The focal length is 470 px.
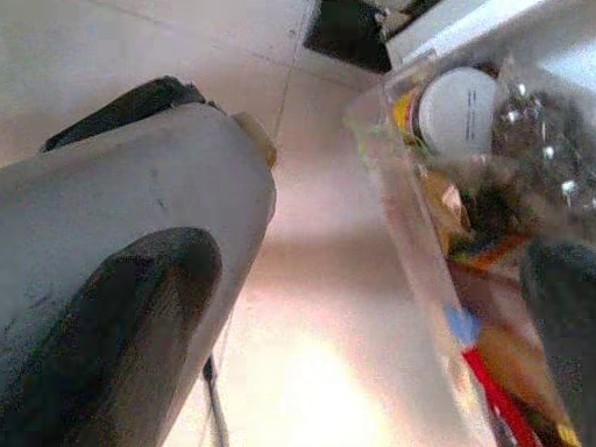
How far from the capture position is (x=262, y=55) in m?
0.52

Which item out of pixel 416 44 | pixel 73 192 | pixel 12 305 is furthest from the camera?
pixel 416 44

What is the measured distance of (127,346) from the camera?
0.07m

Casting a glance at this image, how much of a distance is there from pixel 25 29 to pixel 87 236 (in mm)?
482

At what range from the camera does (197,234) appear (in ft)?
0.30

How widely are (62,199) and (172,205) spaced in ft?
0.11

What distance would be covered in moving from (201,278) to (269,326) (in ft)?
1.50

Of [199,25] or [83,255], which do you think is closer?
[83,255]

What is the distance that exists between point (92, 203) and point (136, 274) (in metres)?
0.04

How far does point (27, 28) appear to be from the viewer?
0.48 m

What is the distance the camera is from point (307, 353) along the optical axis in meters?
0.55

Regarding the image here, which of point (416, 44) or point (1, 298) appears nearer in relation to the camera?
point (1, 298)

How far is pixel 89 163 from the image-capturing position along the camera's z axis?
0.12m

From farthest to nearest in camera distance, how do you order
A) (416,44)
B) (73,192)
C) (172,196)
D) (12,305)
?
(416,44) → (172,196) → (73,192) → (12,305)

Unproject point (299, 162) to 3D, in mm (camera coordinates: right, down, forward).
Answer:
(2, -69, 534)

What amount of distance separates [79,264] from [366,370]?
0.51m

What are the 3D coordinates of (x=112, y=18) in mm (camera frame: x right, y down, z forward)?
(-191, -211, 492)

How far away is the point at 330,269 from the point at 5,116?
0.37m

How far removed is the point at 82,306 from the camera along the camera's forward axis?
0.227ft

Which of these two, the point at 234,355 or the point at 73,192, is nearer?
the point at 73,192

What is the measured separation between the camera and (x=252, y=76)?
0.53m

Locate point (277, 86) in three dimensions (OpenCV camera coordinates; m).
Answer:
(-0.022, -0.152, 0.526)

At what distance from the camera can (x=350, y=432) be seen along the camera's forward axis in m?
0.56
